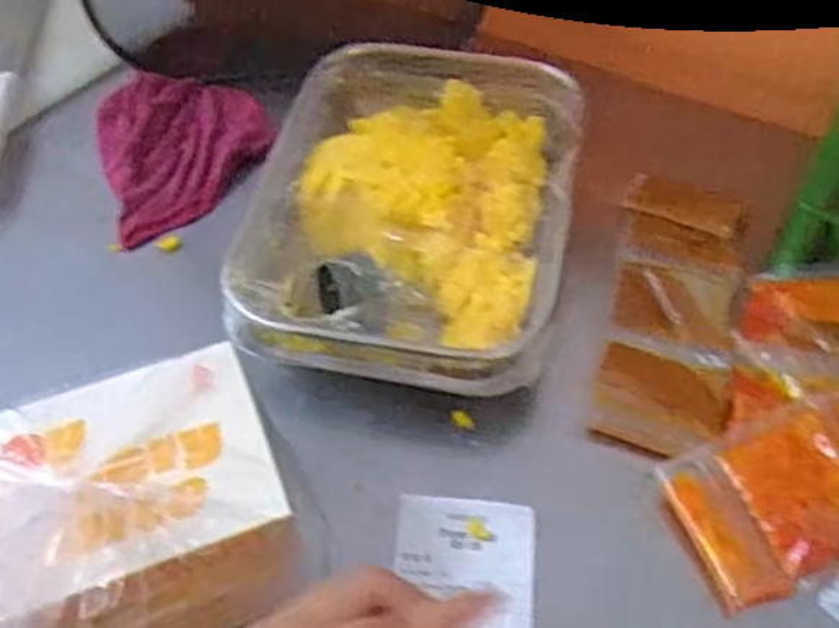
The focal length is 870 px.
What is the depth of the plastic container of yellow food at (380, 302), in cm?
62.7
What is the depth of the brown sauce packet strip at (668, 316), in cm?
59.8
